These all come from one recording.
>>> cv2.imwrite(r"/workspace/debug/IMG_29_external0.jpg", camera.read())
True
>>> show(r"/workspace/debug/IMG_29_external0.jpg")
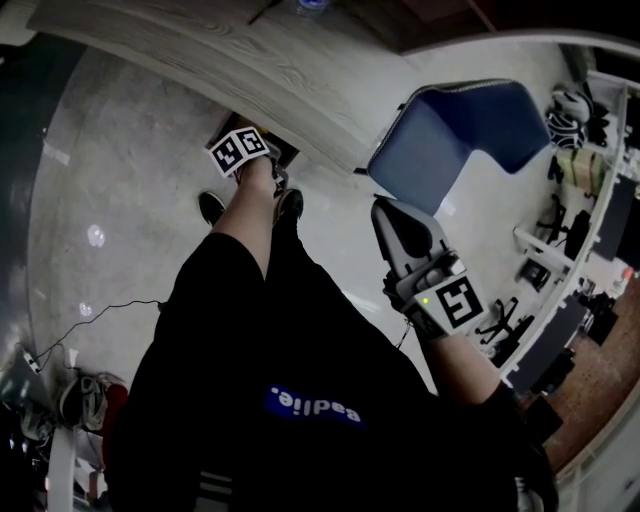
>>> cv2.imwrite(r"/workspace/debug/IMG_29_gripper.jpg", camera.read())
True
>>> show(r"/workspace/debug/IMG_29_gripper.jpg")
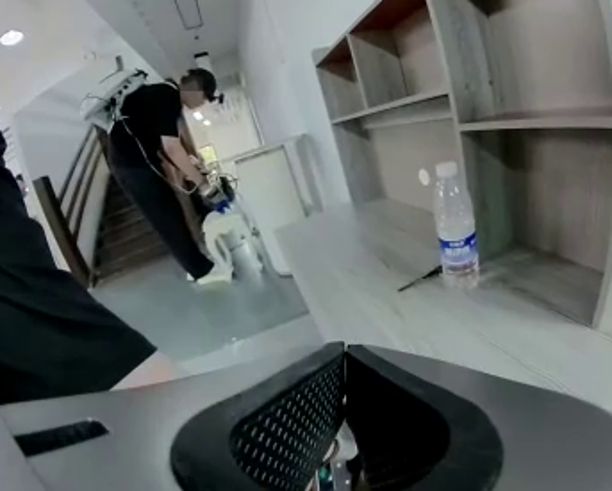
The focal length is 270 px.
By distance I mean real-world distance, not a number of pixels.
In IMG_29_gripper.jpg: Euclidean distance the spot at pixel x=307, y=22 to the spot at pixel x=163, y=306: 2.05m
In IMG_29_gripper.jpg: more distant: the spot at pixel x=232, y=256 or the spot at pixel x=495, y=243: the spot at pixel x=232, y=256
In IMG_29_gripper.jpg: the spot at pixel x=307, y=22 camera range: 0.99m
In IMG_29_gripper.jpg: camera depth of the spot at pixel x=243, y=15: 2.24m
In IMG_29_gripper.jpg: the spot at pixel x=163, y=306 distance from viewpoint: 1.96m
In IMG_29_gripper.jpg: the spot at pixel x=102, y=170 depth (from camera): 3.37m
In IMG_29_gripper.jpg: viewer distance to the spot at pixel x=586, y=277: 0.30m
